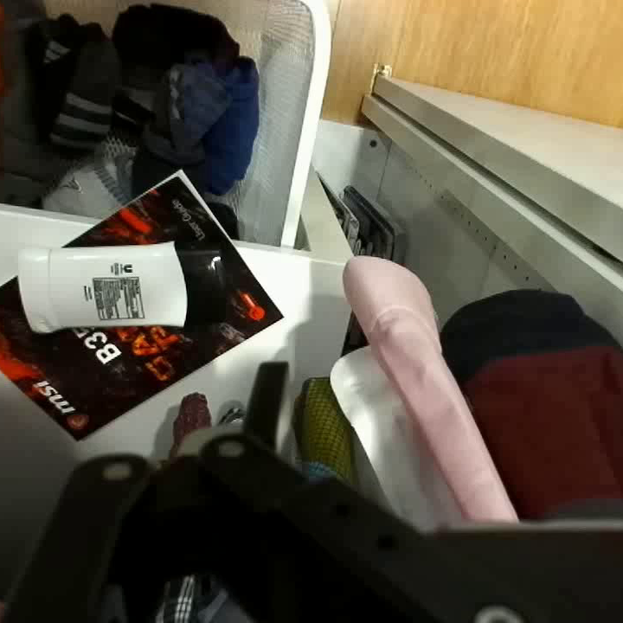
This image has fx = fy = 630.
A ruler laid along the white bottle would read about 14.6 cm.
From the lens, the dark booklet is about 52.4 cm away.
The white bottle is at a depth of 46.7 cm.
